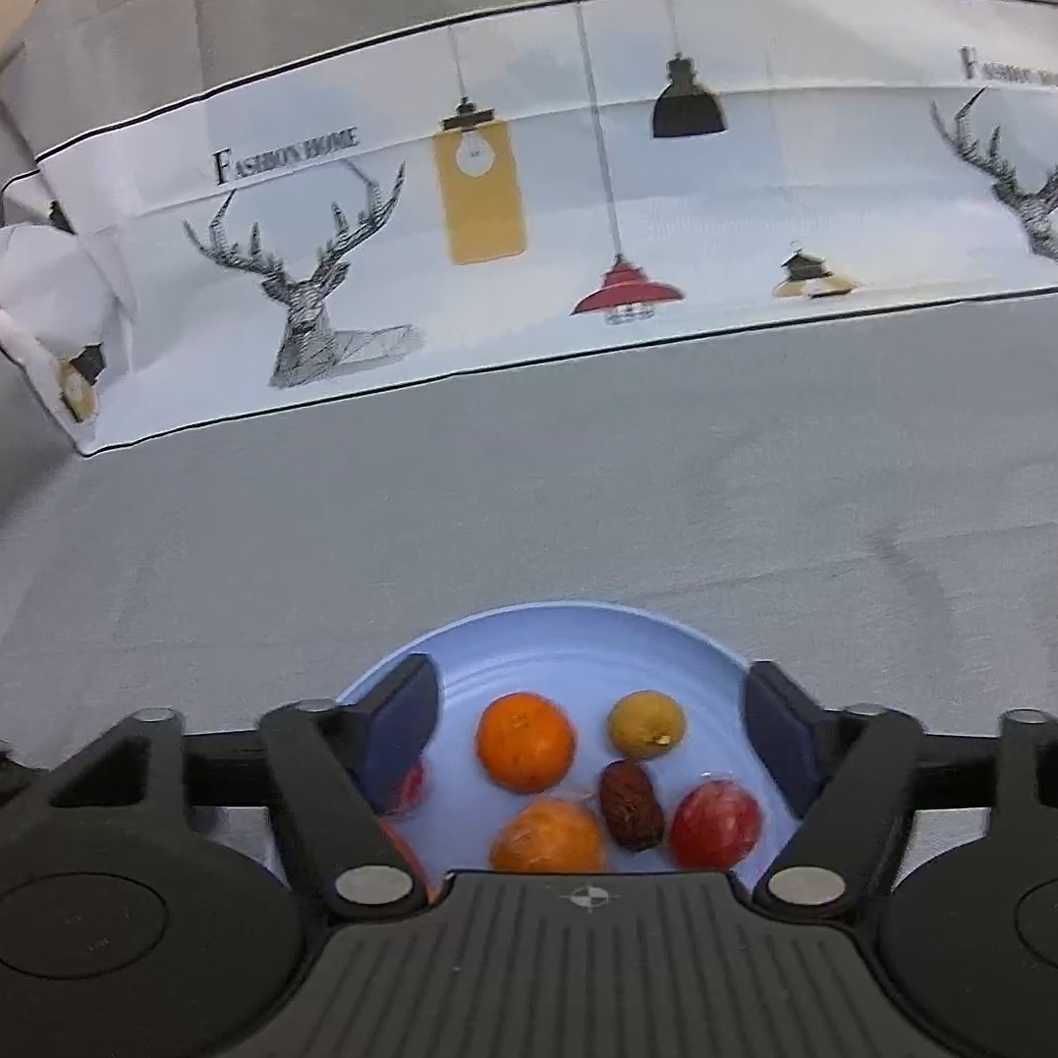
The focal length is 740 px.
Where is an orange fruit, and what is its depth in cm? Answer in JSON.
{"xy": [527, 741], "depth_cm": 25.2}
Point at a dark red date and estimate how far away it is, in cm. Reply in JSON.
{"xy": [632, 805], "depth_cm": 23.5}
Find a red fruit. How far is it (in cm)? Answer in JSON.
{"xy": [718, 826], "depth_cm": 21.9}
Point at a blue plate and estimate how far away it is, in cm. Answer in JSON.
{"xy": [561, 638], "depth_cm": 29.6}
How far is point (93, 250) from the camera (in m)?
0.495
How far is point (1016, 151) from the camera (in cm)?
48.8
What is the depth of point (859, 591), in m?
0.307
